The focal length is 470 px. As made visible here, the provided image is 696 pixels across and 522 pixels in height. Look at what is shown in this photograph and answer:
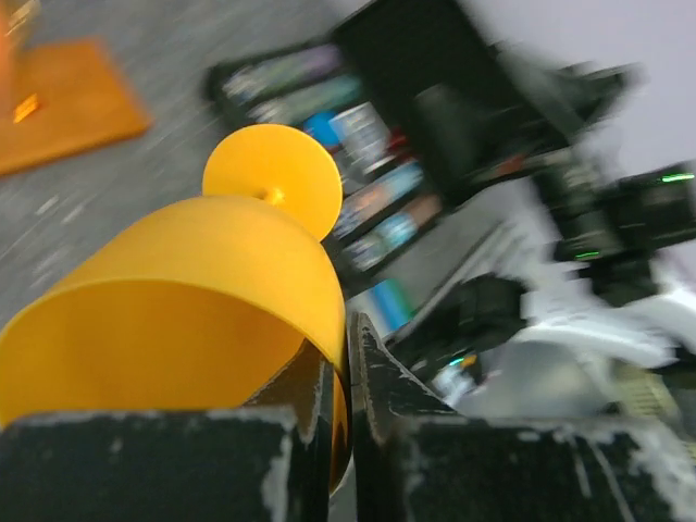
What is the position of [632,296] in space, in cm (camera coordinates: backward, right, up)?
(-44.1, 27.1, -3.4)

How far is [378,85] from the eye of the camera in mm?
710

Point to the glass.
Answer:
[202, 295]

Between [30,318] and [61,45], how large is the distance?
0.52m

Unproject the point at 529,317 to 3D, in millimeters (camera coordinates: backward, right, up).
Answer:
(-589, 229, -71)

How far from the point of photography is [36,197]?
1.524ft

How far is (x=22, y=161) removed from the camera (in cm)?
45.0

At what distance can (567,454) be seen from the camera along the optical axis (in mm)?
31

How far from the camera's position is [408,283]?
70.2 cm

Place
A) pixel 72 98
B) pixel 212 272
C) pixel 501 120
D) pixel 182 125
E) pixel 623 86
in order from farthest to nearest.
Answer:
pixel 182 125, pixel 72 98, pixel 501 120, pixel 623 86, pixel 212 272

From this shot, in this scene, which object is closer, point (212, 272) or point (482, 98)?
point (212, 272)

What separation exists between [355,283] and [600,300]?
0.27 m

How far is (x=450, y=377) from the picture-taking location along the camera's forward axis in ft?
2.22

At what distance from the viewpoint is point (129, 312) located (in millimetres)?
148

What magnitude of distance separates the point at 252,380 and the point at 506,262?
76.2 centimetres

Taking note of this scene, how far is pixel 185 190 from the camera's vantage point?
554 millimetres

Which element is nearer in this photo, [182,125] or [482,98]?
[182,125]

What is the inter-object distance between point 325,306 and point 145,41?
1.983ft
